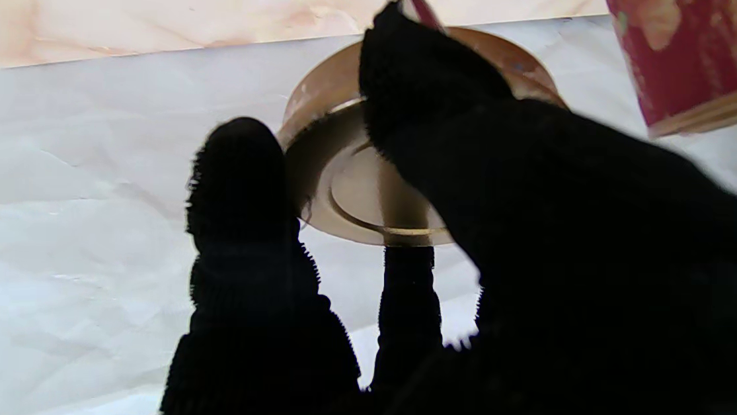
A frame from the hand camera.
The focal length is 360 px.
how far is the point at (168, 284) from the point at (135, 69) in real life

6.3 inches

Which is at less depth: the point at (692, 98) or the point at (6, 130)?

the point at (692, 98)

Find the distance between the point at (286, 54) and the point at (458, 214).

10.6 inches

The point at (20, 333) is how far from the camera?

8.7 inches

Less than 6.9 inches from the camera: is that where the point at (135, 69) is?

no

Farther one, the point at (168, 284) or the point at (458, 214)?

the point at (168, 284)

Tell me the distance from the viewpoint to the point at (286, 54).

11.4 inches

